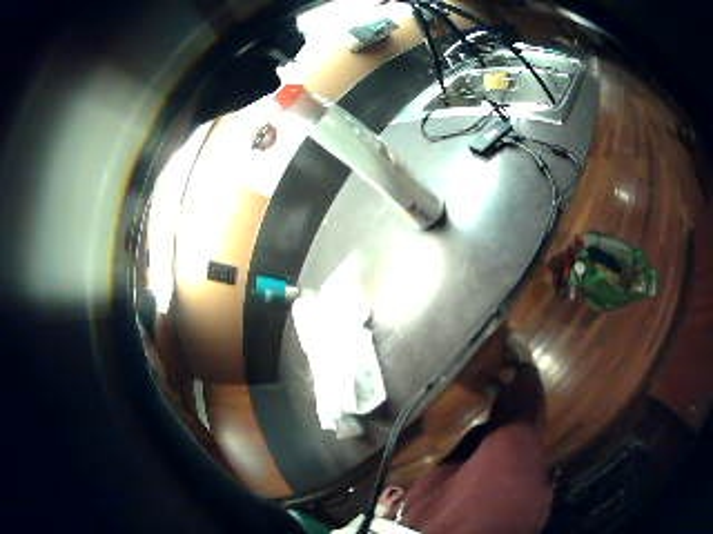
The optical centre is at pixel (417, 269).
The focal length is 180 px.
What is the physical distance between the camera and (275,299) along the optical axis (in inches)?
19.93

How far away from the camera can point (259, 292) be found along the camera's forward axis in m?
0.466
